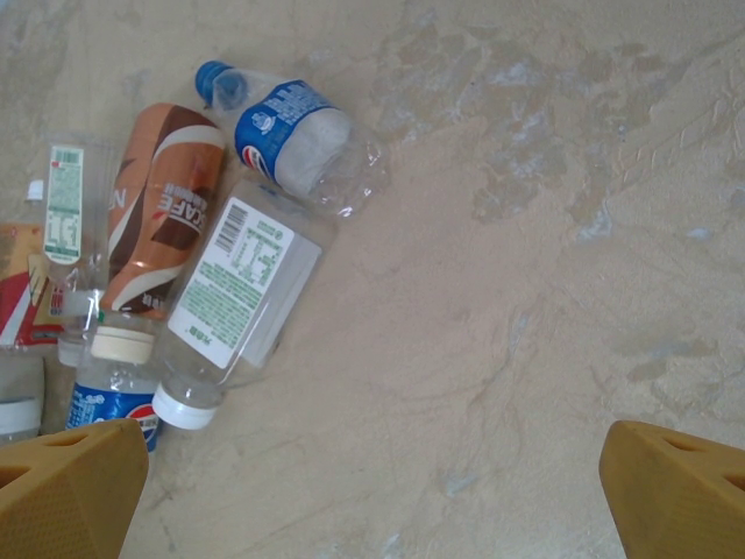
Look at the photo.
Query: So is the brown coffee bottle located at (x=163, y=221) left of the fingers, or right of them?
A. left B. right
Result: A
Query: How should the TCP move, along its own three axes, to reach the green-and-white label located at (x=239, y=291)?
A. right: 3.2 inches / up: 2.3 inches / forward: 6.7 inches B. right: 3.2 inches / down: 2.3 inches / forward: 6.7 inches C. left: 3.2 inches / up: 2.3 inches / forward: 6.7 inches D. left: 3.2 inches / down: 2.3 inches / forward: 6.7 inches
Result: D
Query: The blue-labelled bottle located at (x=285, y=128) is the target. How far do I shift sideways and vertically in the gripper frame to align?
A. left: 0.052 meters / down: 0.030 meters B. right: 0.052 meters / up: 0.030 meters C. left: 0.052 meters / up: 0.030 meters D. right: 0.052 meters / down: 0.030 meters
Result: C
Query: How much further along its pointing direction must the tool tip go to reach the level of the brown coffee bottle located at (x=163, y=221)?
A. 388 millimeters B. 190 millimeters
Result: B
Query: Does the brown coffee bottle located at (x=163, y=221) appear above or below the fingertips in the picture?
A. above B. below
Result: A
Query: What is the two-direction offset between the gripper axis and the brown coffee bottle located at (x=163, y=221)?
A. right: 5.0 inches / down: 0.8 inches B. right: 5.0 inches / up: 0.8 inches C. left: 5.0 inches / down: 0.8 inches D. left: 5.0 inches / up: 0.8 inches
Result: C
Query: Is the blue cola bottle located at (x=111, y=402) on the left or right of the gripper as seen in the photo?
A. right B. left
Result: B
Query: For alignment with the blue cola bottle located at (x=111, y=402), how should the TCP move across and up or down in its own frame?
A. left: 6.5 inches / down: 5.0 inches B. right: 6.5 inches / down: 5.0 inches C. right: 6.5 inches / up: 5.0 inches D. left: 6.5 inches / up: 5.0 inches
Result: A
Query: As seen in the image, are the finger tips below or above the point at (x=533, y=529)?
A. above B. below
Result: A
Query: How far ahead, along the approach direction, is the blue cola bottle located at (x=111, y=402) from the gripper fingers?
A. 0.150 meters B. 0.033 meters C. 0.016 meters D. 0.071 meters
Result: A
